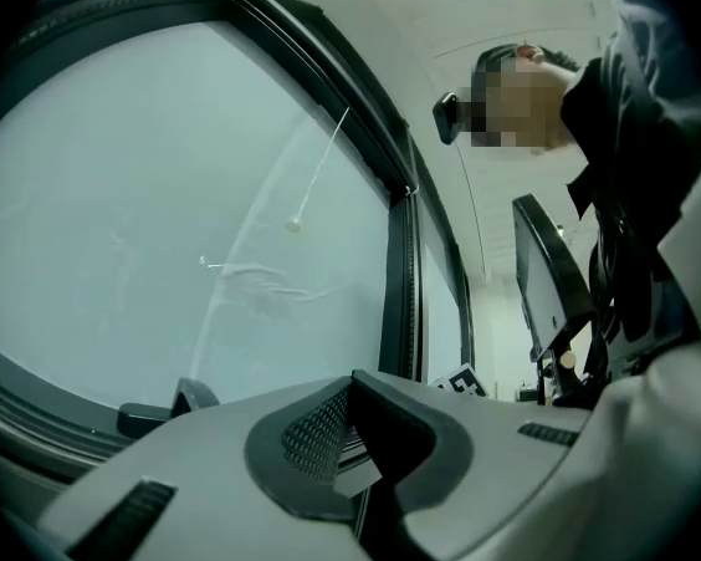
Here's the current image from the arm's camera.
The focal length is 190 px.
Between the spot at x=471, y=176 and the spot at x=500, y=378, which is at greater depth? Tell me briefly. The more distant is the spot at x=500, y=378.
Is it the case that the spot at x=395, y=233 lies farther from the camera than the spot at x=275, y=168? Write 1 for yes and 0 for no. 1
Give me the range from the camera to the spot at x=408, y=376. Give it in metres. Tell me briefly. I'd estimate 0.395 metres.
